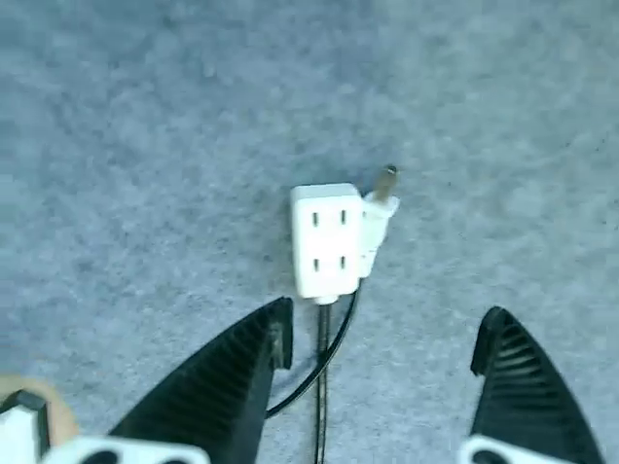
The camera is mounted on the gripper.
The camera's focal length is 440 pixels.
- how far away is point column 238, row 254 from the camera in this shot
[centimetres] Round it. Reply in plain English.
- Point column 238, row 254 lies at roughly 21 cm from the camera.
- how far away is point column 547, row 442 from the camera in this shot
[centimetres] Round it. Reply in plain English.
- Point column 547, row 442 lies at roughly 8 cm from the camera.
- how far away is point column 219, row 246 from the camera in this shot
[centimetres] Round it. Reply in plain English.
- Point column 219, row 246 lies at roughly 20 cm from the camera.
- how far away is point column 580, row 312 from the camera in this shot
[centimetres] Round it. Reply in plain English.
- Point column 580, row 312 lies at roughly 26 cm from the camera.
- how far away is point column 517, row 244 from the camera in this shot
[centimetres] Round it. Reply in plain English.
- Point column 517, row 244 lies at roughly 24 cm from the camera.
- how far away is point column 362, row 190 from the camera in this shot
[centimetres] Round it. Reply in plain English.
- Point column 362, row 190 lies at roughly 21 cm from the camera.
